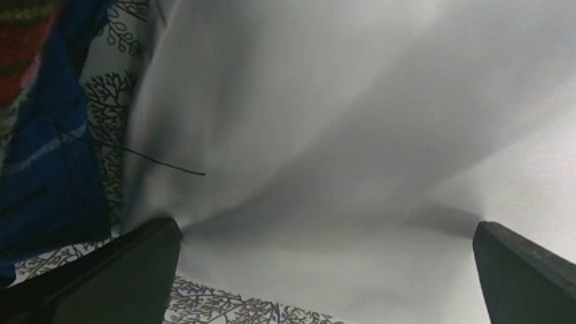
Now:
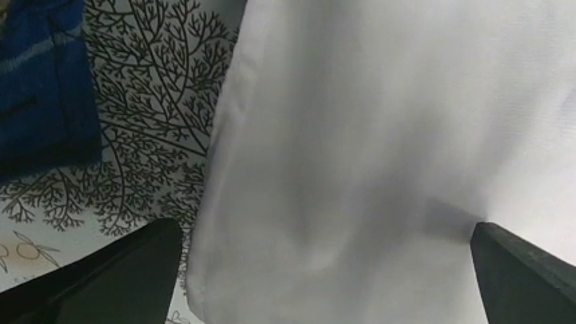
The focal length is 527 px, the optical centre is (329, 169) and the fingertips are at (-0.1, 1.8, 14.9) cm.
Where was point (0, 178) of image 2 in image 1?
[18, 256]
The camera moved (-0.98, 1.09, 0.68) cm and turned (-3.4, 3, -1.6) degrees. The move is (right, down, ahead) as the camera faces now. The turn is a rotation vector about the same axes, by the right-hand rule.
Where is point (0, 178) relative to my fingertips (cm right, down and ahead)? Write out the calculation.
Same point in image 1: (18, 256)
Lens distortion: small
Without the rotation = (18, 256) rotated by (3.4, -3, 1.6) degrees = (-20, 217)
Parallax in y = 217 − 178 = 39 px
Pixels from centre = 217 − 169 = 48 px
Depth = (focal length × move down − pixels from centre × move ahead) ÷ parallax = (527 × 1.09 − 48 × 0.68) ÷ 39 = (574.43 − 32.64) ÷ 39 = 541.79 ÷ 39 = 13.9 cm
Right of the camera = (x − centre x) × depth ÷ focal length = (0 − 329) × 13.9 ÷ 527 = -8.7 cm
Down from the camera = (y − centre y) × depth ÷ focal length = (178 − 169) × 13.9 ÷ 527 = 0.2 cm
Offset = (right, down, depth) − fingertips = (-8.7, 0.2, 13.9) − (-0.1, 1.8, 14.9) = (-8.6, -1.6, -1.0) cm
Would closing now pinch that exact spot? no
